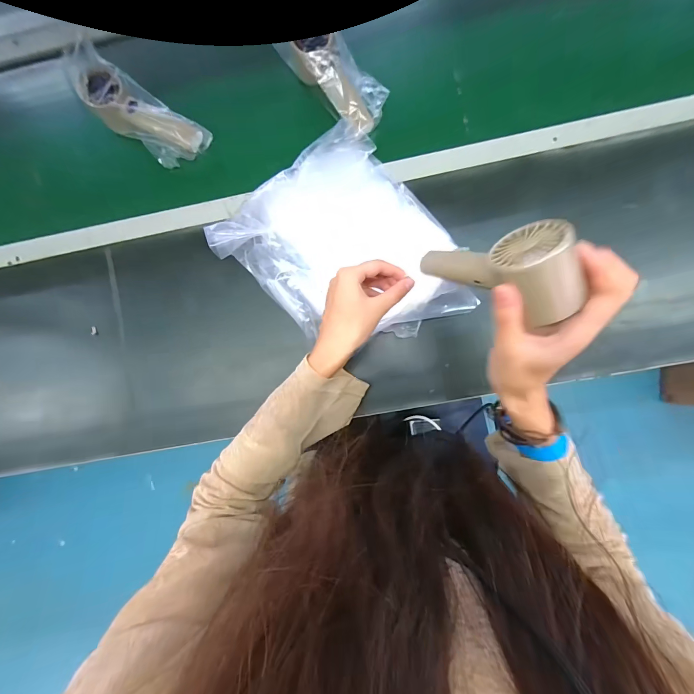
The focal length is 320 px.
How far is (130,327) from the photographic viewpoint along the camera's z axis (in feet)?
1.503

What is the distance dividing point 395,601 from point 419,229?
395 mm

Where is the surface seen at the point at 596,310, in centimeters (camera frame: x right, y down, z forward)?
(17.8, -2.6, 22.9)

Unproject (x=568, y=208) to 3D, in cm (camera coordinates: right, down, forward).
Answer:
(29.8, -18.7, 43.1)

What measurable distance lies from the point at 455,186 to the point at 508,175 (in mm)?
70

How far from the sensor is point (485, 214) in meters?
0.473

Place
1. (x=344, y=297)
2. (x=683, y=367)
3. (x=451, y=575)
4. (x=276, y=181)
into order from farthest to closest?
(x=683, y=367)
(x=276, y=181)
(x=344, y=297)
(x=451, y=575)

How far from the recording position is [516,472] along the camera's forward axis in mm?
353

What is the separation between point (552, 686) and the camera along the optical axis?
155mm

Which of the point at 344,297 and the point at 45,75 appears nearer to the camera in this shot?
the point at 344,297

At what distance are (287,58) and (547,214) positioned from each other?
427mm

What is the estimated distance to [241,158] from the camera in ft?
1.604

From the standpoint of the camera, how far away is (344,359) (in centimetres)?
31.6

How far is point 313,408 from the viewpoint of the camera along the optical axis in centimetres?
34.3

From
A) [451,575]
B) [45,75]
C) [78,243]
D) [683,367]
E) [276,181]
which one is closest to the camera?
[451,575]

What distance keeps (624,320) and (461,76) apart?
393mm

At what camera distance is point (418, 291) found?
0.431 metres

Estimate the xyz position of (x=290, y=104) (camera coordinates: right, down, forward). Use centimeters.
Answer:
(-8.3, -35.5, 47.0)

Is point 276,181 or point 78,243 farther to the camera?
point 78,243

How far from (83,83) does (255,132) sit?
0.214 m

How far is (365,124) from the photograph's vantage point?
0.432 meters

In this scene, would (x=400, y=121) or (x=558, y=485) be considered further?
(x=400, y=121)

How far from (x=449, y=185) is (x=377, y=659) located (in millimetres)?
512
